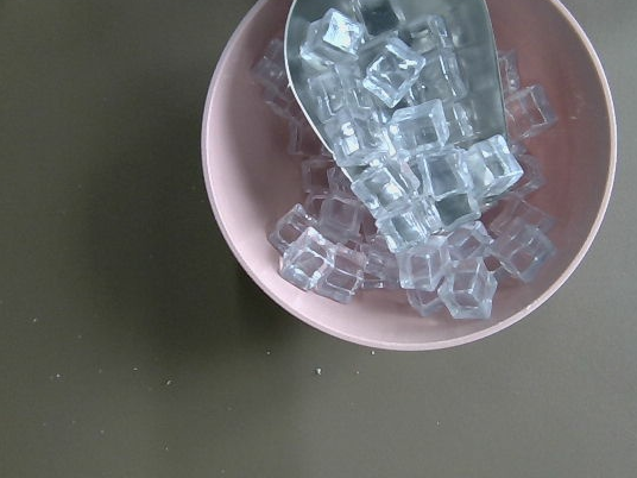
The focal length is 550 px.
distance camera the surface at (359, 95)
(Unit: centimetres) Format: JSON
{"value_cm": 27.0}
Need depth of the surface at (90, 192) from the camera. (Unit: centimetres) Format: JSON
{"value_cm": 36.9}
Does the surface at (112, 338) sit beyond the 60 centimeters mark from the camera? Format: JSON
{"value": false}
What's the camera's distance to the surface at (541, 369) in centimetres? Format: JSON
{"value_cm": 35.4}
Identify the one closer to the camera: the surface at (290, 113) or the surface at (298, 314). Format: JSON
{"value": "surface at (298, 314)"}
